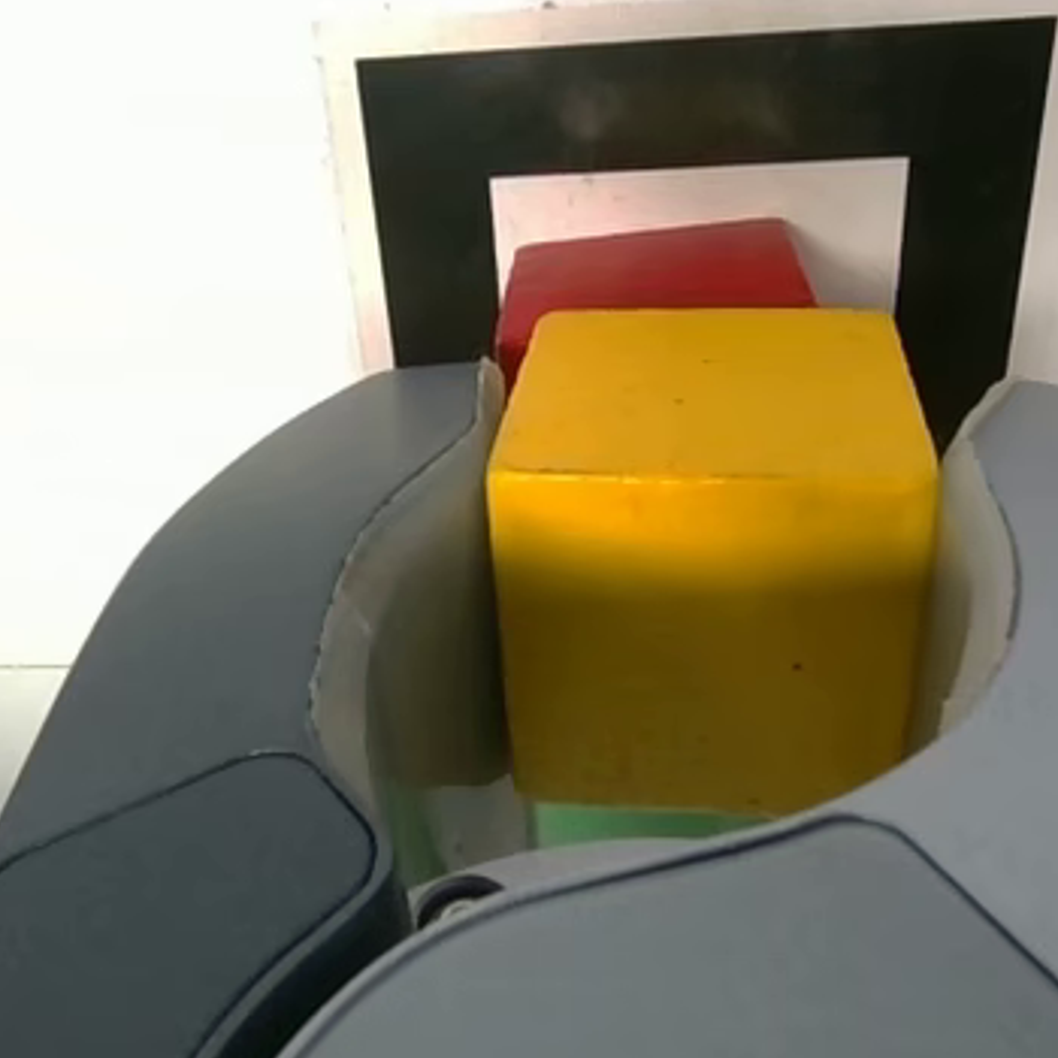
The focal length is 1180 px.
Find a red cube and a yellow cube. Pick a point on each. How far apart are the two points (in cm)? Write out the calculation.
Red cube: pixel (726, 264), depth ~ 16.4 cm
Yellow cube: pixel (711, 482), depth ~ 10.0 cm
Gap in the image plane ~ 3.3 cm
Depth gap = 16.4 - 10.0 = 6.4 cm
Straight-line distance = sqrt(gap in the image plane**2 + depth gap**2) = sqrt(3.3**2 + 6.4**2) = 7.2 cm
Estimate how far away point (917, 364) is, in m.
0.187
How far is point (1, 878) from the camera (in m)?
0.070
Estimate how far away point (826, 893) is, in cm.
6.0
